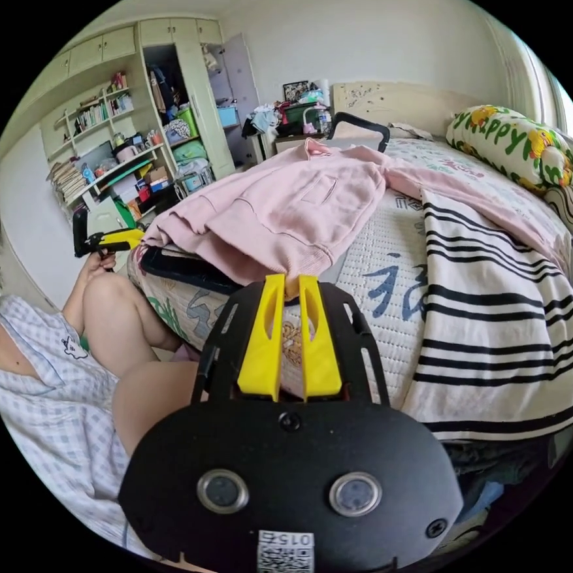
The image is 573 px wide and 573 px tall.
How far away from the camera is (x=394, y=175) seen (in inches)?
13.62

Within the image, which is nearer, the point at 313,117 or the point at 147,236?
the point at 147,236

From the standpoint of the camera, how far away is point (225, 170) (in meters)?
2.358

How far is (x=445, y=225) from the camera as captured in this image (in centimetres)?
20.6

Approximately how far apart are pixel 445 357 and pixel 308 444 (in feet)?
0.620

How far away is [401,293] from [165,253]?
0.440 metres

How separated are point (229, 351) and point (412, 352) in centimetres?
18.3

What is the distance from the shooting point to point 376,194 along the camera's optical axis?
1.060 ft

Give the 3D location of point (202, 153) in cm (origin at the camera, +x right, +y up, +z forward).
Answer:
(-115.8, 178.5, 195.2)

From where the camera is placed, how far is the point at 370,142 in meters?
0.957

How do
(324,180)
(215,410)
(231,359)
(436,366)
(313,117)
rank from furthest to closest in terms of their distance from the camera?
1. (313,117)
2. (324,180)
3. (436,366)
4. (231,359)
5. (215,410)

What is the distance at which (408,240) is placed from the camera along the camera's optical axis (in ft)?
0.819

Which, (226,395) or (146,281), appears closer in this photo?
(226,395)

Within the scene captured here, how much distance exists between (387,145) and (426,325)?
54.29 inches

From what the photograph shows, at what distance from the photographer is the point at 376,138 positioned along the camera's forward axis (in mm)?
1133

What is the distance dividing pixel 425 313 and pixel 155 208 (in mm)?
3023

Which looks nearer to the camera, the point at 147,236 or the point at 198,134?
the point at 147,236

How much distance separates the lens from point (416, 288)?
190mm

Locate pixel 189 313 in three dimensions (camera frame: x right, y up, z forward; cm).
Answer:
(-18.3, -5.2, 31.7)

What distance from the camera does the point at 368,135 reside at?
1192mm

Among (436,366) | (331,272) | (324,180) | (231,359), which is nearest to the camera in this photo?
(231,359)

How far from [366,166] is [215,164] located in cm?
258.9

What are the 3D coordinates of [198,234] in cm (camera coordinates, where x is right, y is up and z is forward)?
(-17.3, 9.9, 32.7)
